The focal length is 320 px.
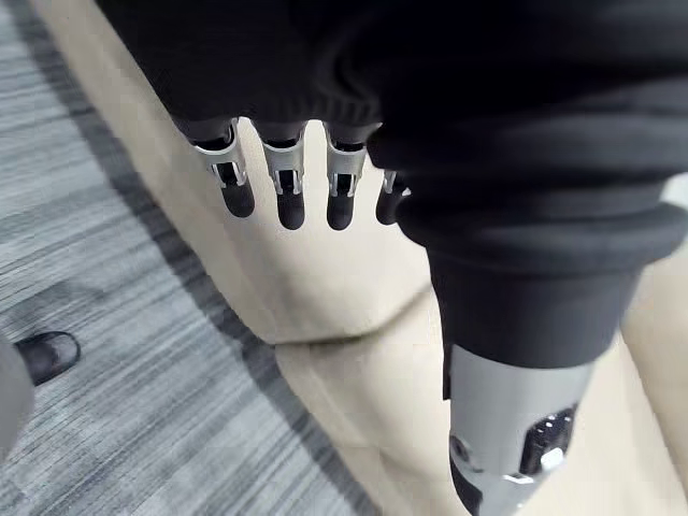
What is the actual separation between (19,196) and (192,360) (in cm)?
37.7

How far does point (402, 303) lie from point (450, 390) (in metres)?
0.295

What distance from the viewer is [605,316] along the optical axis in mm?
57

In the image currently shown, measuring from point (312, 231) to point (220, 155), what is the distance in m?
0.231

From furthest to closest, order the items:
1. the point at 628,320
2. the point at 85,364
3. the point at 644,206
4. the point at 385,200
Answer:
the point at 628,320
the point at 85,364
the point at 385,200
the point at 644,206

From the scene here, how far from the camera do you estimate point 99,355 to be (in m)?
0.531

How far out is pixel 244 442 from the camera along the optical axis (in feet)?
2.075

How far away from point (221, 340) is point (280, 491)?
329 millimetres

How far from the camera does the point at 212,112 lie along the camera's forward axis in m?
0.086

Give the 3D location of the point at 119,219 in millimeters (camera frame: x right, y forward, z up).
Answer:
(-410, 575, 85)

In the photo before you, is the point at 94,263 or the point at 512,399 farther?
the point at 94,263

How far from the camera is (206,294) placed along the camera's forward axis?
0.635m

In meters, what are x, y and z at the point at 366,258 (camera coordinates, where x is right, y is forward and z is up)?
(0.015, 0.364, 0.011)

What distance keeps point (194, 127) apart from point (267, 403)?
0.660m

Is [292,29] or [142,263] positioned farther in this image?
[142,263]

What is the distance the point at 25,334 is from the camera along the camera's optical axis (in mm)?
485

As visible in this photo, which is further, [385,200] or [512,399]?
[385,200]

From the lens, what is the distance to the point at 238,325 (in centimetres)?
65.9

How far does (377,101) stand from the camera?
68 millimetres

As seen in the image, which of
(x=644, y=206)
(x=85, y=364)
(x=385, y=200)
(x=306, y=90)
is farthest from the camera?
(x=85, y=364)

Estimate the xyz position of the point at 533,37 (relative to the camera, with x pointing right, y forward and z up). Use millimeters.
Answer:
(24, 43, 31)

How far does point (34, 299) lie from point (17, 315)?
0.030m

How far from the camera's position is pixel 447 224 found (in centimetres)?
6.0
